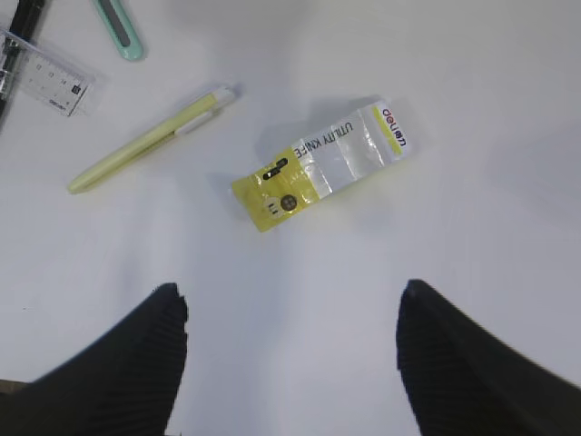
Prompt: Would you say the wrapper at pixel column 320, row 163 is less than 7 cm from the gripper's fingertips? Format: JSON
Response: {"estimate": false}

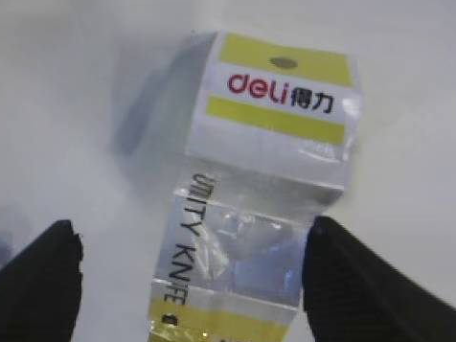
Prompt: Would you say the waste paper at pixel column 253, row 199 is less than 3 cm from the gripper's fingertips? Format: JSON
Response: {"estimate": true}

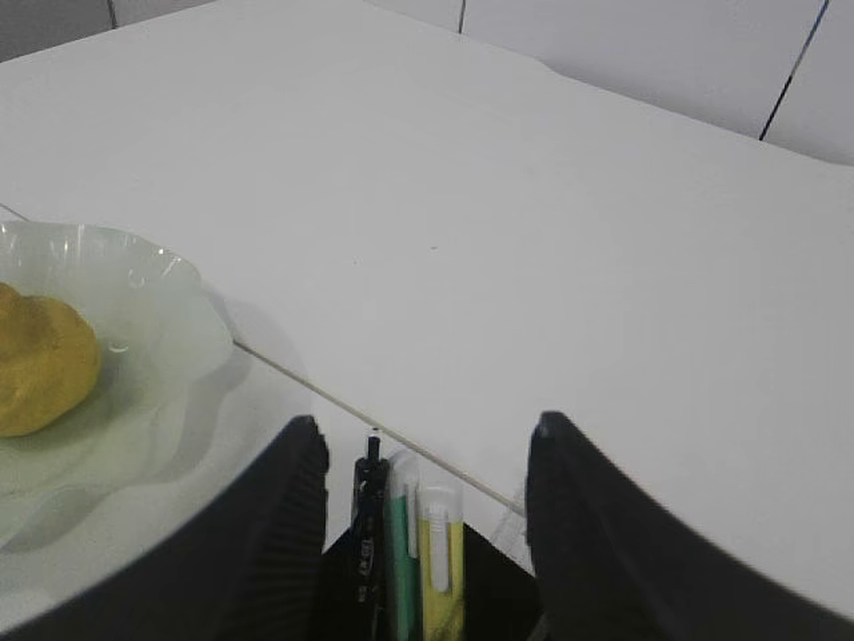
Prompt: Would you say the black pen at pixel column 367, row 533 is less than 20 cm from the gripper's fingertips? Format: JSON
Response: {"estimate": true}

